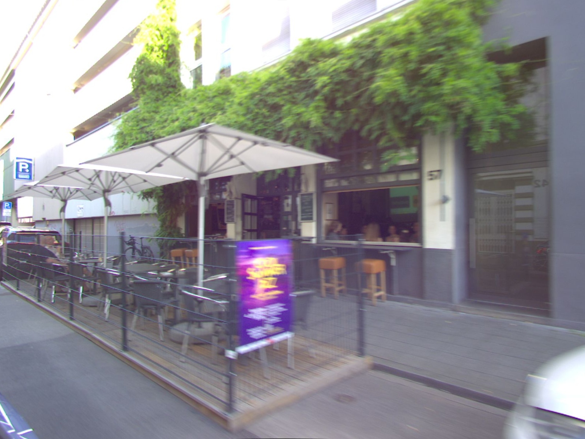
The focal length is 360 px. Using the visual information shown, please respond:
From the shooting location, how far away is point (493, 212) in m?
5.98

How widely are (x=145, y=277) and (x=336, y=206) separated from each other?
320 inches

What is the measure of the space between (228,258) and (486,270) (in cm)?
613

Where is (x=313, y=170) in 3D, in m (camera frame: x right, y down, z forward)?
(0.43, -1.01, 7.81)

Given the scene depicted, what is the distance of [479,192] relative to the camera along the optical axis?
6.19 metres

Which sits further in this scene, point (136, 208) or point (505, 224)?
point (136, 208)

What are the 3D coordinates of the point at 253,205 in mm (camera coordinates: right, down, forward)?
(-1096, -376, 10090)

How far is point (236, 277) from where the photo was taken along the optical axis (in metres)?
9.49

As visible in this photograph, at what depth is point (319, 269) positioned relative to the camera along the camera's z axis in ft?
25.4

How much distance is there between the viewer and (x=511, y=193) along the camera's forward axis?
5775 millimetres

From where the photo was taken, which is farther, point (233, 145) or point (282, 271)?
point (282, 271)

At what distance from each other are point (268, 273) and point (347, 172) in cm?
341

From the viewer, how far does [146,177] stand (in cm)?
725

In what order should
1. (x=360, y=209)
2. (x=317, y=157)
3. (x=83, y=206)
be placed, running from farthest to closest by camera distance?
(x=83, y=206) > (x=360, y=209) > (x=317, y=157)

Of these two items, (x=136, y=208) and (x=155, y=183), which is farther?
(x=136, y=208)

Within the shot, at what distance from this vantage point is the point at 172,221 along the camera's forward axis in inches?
460

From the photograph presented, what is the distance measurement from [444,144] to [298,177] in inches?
164

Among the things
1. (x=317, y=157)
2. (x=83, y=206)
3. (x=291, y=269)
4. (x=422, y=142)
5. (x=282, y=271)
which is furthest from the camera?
(x=83, y=206)

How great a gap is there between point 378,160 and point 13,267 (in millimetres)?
8485

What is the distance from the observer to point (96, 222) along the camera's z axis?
58.8 ft

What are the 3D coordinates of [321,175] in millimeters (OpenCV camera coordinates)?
(615, -898, 7752)

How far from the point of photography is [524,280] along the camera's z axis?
5641 millimetres

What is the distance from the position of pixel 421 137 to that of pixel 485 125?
0.87 metres
